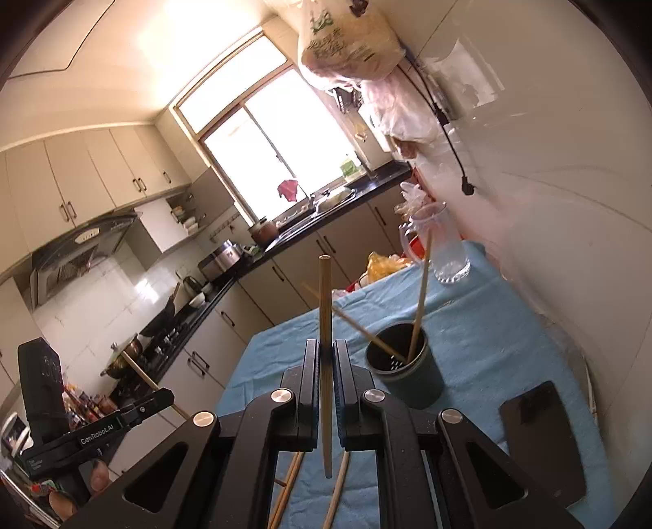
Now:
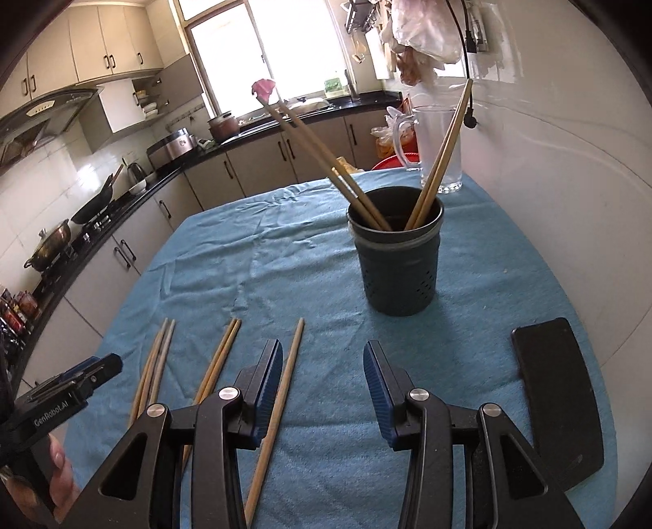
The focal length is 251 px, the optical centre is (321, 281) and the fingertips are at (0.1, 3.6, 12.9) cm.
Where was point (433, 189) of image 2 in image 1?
[419, 320]
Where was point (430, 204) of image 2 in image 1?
[417, 336]
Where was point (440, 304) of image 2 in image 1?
[448, 394]
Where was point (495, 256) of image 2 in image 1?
[494, 338]
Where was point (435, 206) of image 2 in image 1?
[421, 337]
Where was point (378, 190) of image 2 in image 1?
[385, 327]
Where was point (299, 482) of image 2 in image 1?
[353, 521]
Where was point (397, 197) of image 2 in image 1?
[398, 336]
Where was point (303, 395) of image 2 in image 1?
[356, 470]
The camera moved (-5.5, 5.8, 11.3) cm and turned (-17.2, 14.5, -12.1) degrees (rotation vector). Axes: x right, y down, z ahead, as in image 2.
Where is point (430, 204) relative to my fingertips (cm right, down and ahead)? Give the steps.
Match in image 1: (417, 336)
Lens distortion: significant, but it mostly cancels in the depth
Corrected for the turn = (417, 336) rotated by (17.2, -14.5, 12.1) degrees = (343, 270)
Disparity in x = 343 - 430 = -87 px
Pixels from centre = 343 - 321 = 22 px
Depth = (focal length * move right - pixels from centre * move ahead) / disparity = (251 * (-5.5) - 22 * 11.3) / (-87) = (-1380.5 - 248.6) / (-87) = -1629.1 / (-87) = 18.7 cm
Right of the camera ≈ 9.0 cm
Down from the camera ≈ -6.5 cm
Offset = (right, down, depth) - fingertips = (9.0, -6.5, 18.7) - (0.1, 3.6, 12.9) = (8.9, -10.1, 5.8) cm
Between the fingers? no
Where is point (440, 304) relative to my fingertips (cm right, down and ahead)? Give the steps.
Match in image 1: (448, 394)
Lens distortion: too large to triangulate
Depth ≈ 23.0 cm
Right of the camera ≈ 11.9 cm
Down from the camera ≈ 2.2 cm
Offset = (right, down, depth) - fingertips = (11.9, 2.2, 23.0) - (0.1, 3.6, 12.9) = (11.8, -1.4, 10.1) cm
Between the fingers? no
